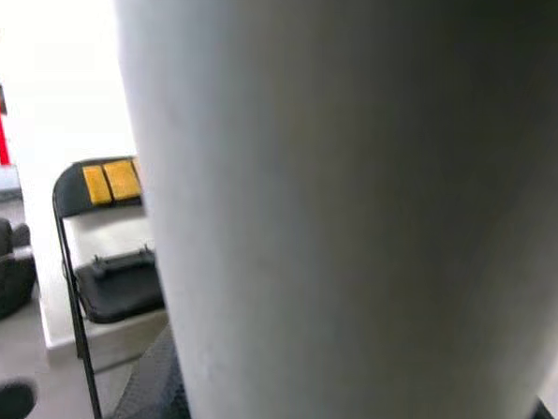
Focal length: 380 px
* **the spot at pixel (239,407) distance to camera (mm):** 81
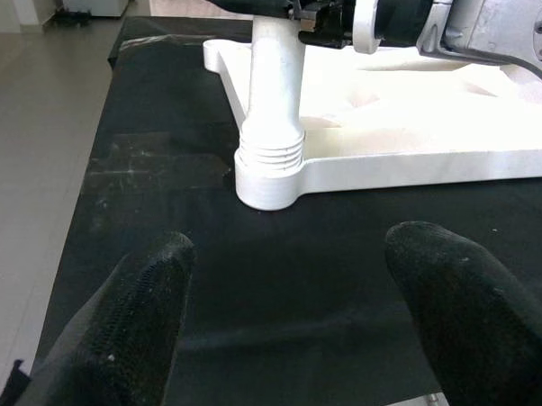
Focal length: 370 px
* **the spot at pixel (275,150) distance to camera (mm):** 272
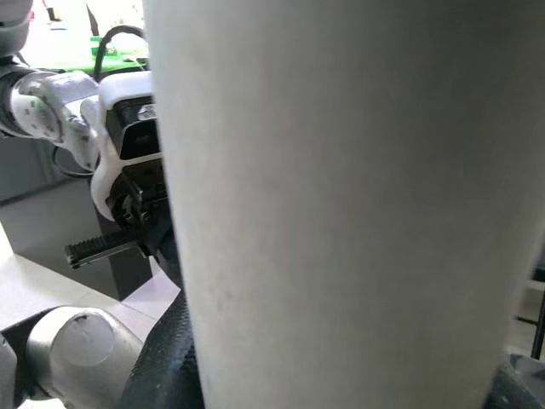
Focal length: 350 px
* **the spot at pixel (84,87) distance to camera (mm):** 268
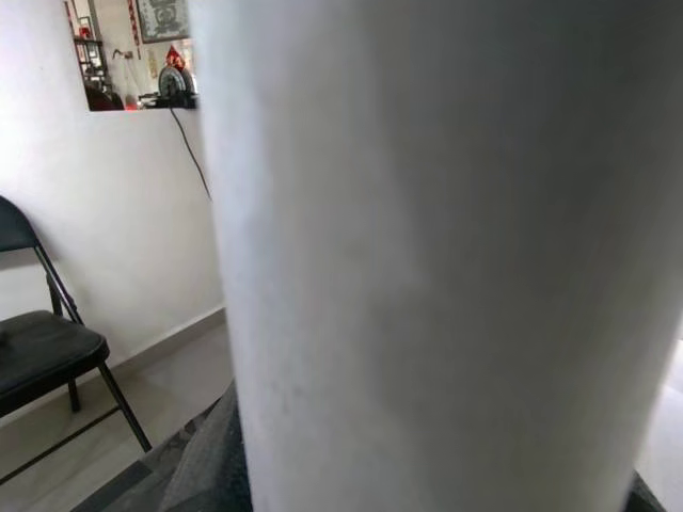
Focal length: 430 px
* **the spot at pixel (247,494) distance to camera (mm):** 64
